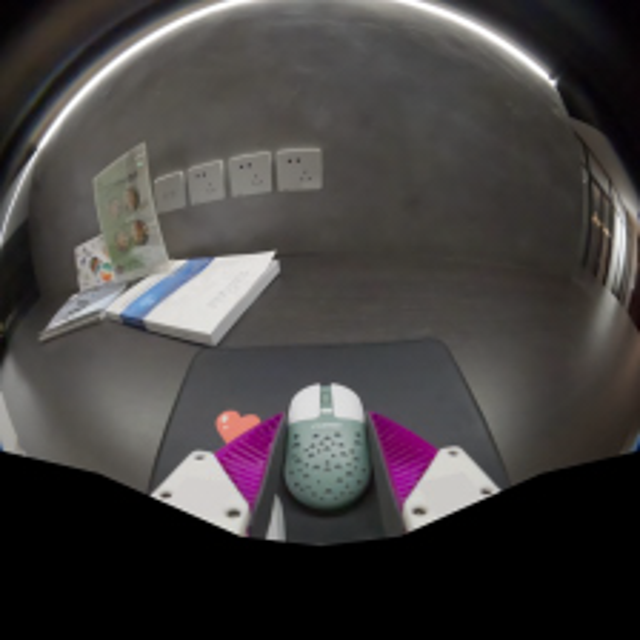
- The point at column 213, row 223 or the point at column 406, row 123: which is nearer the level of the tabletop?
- The point at column 213, row 223.
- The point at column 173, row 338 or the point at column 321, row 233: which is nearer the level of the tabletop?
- The point at column 173, row 338.
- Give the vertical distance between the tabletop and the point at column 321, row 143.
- About 247mm.
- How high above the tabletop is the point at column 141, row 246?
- About 89mm.
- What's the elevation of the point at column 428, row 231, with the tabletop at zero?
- About 64mm.
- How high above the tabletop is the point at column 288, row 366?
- About 0mm.
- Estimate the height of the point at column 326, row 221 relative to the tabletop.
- About 78mm.
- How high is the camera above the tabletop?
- About 193mm.
